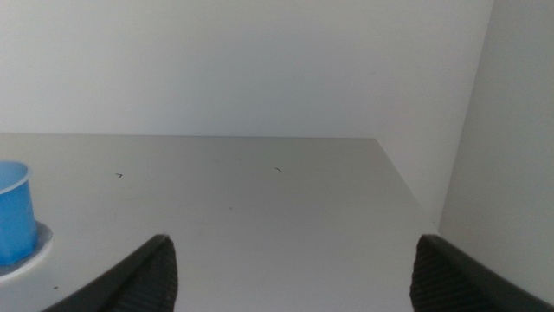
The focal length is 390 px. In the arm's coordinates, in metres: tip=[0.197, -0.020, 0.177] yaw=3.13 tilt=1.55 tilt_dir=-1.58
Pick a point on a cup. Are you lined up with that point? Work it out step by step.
Cup: pixel (18, 225)
Where the gripper would land if lowered vertically: below the picture
Offset right in the picture ≈ -0.243 m
Offset up in the picture ≈ 0.209 m
Picture right, in the arm's axes = (cos(yaw), sin(yaw)) = (cos(3.13), sin(3.13)) = (-1.000, 0.012)
Picture up, in the arm's axes = (-sin(yaw), cos(yaw)) = (-0.012, -1.000)
Move = offset right × picture right + offset up × picture up = -0.243 × (-1.000, 0.012) + 0.209 × (-0.012, -1.000) = (0.240, -0.212) m
Goal = tip + move = (0.197, -0.020) + (0.240, -0.212) = (0.437, -0.232) m
Distance to move = √(0.240² + (-0.212)²) = 0.320 m
Lined up (within 0.02 m)? 0.320 ≥ 0.02, so no
